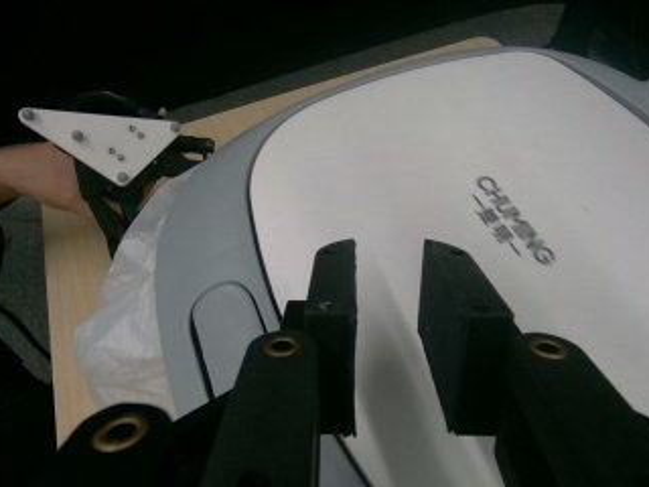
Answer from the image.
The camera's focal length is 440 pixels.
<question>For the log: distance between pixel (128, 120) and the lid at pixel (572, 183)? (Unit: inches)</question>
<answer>Around 11.0 inches.</answer>
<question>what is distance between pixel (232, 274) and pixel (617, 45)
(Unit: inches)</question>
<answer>My estimate is 65.3 inches.</answer>
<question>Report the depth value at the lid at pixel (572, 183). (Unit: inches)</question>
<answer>Looks like 5.6 inches.</answer>
